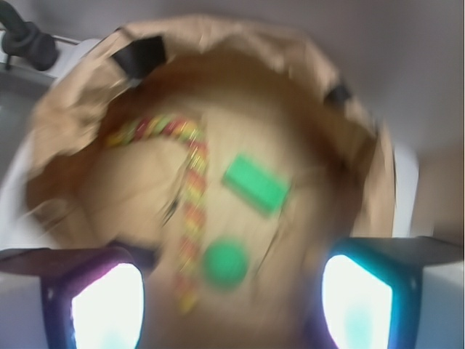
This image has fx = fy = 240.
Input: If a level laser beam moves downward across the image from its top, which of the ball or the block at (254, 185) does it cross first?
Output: The block.
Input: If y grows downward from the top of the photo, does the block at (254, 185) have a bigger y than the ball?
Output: No.
